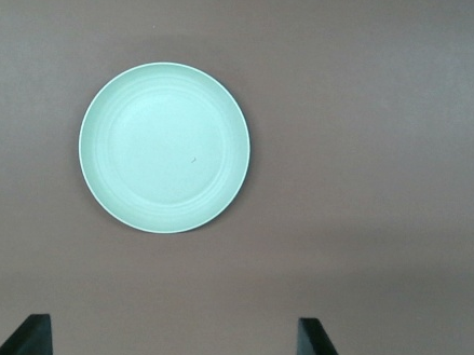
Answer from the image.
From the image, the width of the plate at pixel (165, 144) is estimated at 23 cm.
